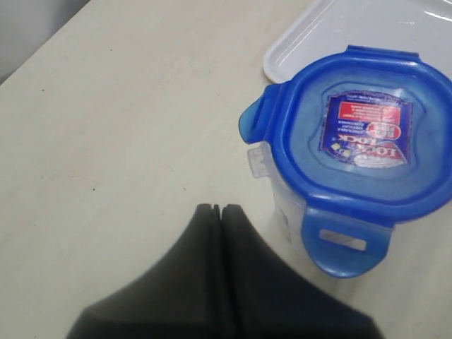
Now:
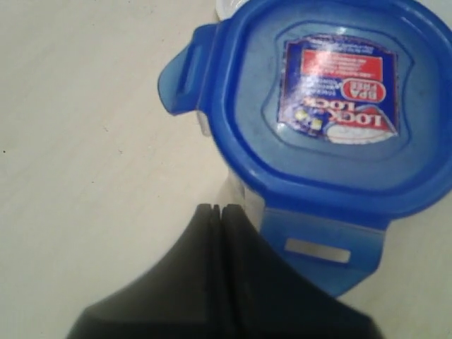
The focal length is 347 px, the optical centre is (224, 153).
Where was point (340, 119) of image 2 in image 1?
[364, 150]
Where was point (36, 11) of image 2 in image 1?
[122, 70]
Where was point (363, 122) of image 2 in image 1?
[381, 153]
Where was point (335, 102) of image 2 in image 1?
[361, 138]
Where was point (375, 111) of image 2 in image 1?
[391, 146]
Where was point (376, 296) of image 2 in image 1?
[423, 313]
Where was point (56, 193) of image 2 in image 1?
[139, 216]
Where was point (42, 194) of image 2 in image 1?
[127, 217]
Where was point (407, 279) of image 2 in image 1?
out of view
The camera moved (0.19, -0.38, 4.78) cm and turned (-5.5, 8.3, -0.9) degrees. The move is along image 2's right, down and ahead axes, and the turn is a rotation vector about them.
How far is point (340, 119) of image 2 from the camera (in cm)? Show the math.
In image 1: (364, 150)
Lens distortion: small
Without the rotation = (364, 150) rotated by (5.5, -8.3, 0.9) degrees = (309, 119)
Disparity in x = 309 - 340 = -31 px
Pixels from centre = 309 - 224 = 85 px
Depth = (focal length * move right - pixels from centre * move ahead) / disparity = (347 * 0.19 - 85 * 4.78) / (-31) = (65.93 - 406.3) / (-31) = -340.37 / (-31) = 11.0 cm
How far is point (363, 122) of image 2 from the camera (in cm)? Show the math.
In image 1: (381, 153)
Lens distortion: small
Without the rotation = (381, 153) rotated by (5.5, -8.3, 0.9) degrees = (325, 122)
Disparity in x = 325 - 363 = -38 px
Pixels from centre = 325 - 224 = 101 px
Depth = (focal length * move right - pixels from centre * move ahead) / disparity = (347 * 0.19 - 101 * 4.78) / (-38) = (65.93 - 482.78) / (-38) = -416.85 / (-38) = 11.0 cm
